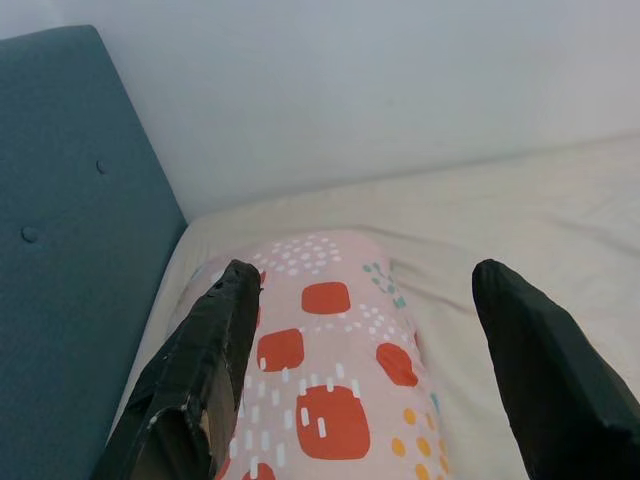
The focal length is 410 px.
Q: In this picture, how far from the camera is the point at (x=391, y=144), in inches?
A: ~37.6 in
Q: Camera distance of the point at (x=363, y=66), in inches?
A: ~33.8 in
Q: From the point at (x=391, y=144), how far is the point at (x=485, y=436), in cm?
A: ~65.6 cm
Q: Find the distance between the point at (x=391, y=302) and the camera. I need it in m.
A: ~0.518 m
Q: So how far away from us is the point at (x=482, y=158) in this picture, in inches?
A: ~38.9 in
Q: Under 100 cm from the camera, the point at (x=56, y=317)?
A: yes
